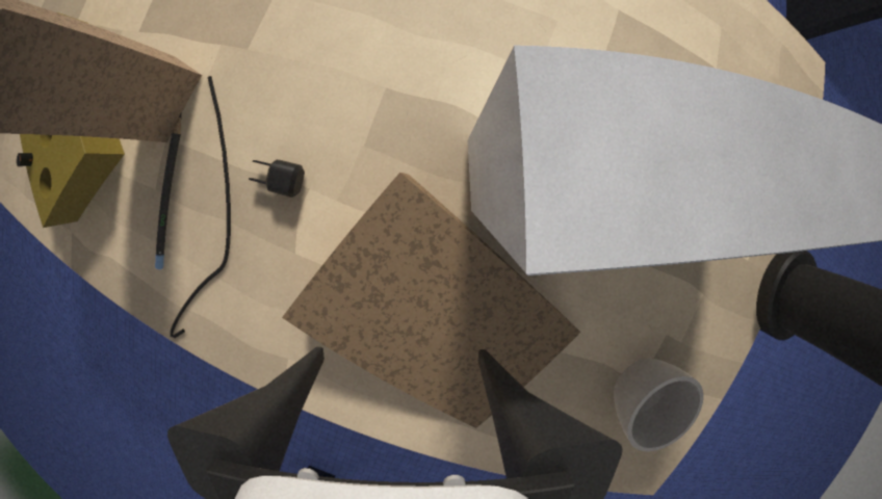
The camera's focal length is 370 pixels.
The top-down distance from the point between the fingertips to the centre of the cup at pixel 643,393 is 8.0 in.
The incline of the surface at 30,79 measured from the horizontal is 90°.
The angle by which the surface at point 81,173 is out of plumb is 0°.
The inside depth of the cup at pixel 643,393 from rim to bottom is 1.6 in.
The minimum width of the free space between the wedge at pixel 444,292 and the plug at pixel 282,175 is 1.9 in.
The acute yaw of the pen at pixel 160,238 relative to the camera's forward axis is 11°.
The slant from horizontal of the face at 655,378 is 87°.
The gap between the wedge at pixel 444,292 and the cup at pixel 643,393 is 2.2 in.
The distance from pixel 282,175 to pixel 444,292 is 5.1 in.
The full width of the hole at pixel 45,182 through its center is 1.1 in.
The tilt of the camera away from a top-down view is 10°.
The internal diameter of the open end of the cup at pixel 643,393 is 2.4 in.
